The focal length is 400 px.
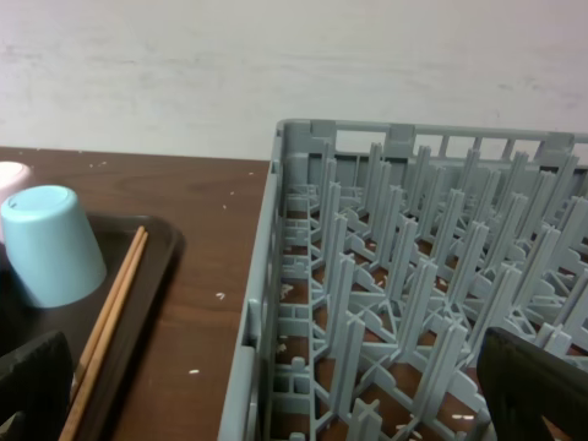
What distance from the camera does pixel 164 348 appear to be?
0.29 m

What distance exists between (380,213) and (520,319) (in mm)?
162

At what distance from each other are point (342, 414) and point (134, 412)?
0.13 metres

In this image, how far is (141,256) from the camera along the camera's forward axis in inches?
15.02

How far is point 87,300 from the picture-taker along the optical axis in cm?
33.0

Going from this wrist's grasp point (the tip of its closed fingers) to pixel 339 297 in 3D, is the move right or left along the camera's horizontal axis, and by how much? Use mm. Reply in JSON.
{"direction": "right", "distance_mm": 35}

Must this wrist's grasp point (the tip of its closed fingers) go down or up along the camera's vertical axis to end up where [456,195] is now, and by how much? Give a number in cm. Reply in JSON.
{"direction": "up", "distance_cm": 5.7}

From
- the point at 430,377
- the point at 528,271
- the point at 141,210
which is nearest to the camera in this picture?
the point at 430,377

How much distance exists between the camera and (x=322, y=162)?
48.1 centimetres

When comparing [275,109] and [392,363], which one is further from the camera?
[275,109]

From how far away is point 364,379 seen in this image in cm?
26.3

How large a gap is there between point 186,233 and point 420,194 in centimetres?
26.9

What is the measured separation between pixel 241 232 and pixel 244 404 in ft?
0.95

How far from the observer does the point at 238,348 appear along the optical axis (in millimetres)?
177

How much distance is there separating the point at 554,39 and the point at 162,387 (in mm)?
597

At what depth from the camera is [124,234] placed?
0.41m

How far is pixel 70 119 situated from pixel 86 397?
47.8 centimetres

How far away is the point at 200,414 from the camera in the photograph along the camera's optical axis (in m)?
0.25

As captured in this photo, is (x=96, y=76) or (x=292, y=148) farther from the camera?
(x=96, y=76)

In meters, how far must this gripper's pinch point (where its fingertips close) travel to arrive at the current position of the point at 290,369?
0.19

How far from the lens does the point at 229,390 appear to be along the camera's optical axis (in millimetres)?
160

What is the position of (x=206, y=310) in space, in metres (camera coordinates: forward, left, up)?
(0.331, 0.074, -0.076)

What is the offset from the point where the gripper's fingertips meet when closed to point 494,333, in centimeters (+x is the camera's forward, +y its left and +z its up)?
(-0.9, -4.7, 1.0)

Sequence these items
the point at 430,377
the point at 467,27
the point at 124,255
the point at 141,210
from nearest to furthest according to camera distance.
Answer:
the point at 430,377
the point at 124,255
the point at 141,210
the point at 467,27

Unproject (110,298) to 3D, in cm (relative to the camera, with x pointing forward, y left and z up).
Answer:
(32.3, 15.2, -6.5)

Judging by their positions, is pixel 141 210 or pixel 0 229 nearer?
pixel 0 229

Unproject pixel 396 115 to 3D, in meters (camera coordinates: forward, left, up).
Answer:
(0.569, -0.144, 0.148)
